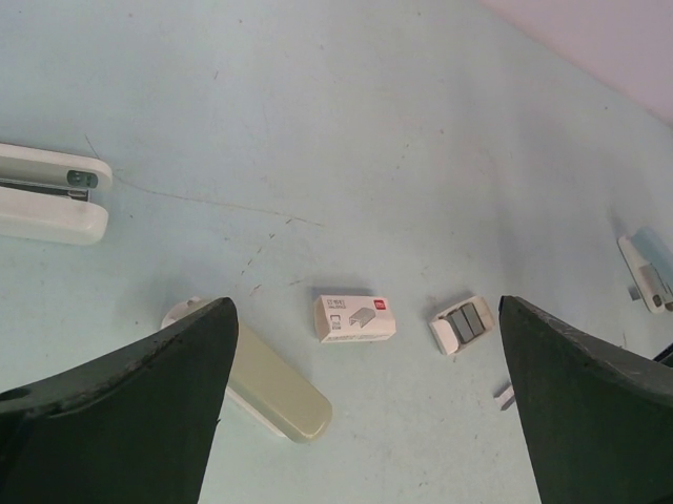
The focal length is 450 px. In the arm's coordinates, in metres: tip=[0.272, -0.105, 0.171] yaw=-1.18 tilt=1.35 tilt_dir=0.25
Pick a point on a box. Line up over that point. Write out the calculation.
Box: pixel (352, 317)
Where the gripper would land: (247, 369)
Offset right in the image: about 0.074 m
Offset up in the image: about 0.044 m
Image right, in the arm's axes = (cos(yaw), sin(yaw)) = (cos(-1.18), sin(-1.18)) = (0.381, -0.925)
Image up, in the arm's axes = (-sin(yaw), cos(yaw)) = (0.925, 0.381)
Move = offset right * image right + offset up * image up = 0.074 * (0.381, -0.925) + 0.044 * (0.925, 0.381) = (0.069, -0.052) m
Target = tip + move = (0.272, -0.105) + (0.069, -0.052) = (0.341, -0.157) m
Distance to move = sqrt(0.069^2 + (-0.052)^2) = 0.086 m
Lined up before moving (within 0.02 m)? 0.086 >= 0.02, so no
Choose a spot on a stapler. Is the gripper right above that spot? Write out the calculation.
Stapler: pixel (3, 189)
Where the gripper would land: (247, 369)
Offset right in the image: about -0.130 m
Offset up in the image: about 0.077 m
Image right, in the arm's axes = (cos(yaw), sin(yaw)) = (cos(-1.18), sin(-1.18)) = (0.381, -0.925)
Image up, in the arm's axes = (-sin(yaw), cos(yaw)) = (0.925, 0.381)
Move = offset right * image right + offset up * image up = -0.130 * (0.381, -0.925) + 0.077 * (0.925, 0.381) = (0.022, 0.150) m
Target = tip + move = (0.272, -0.105) + (0.022, 0.150) = (0.294, 0.045) m
Distance to move = sqrt(0.022^2 + 0.150^2) = 0.152 m
Lined up (within 0.02 m)? 0.152 >= 0.02, so no
